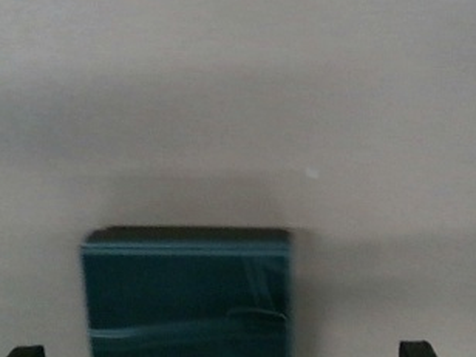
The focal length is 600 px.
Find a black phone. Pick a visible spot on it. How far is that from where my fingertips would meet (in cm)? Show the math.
Where the fingertips would meet: at (223, 354), depth: about 16.4 cm
Black phone: at (190, 343), depth: about 20.2 cm
Forward = object depth - fingertip depth = 20.2 - 16.4 = 3.8 cm
Right of the fingertips: about -1.4 cm
Down from the fingertips: about 1.0 cm
Straight-line distance = sqrt(forward^2 + right^2 + down^2) = sqrt(3.8^2 + (-1.4)^2 + 1.0^2) = 4.2 cm
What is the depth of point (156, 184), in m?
0.209
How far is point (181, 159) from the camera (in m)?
0.206
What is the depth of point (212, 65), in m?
0.198
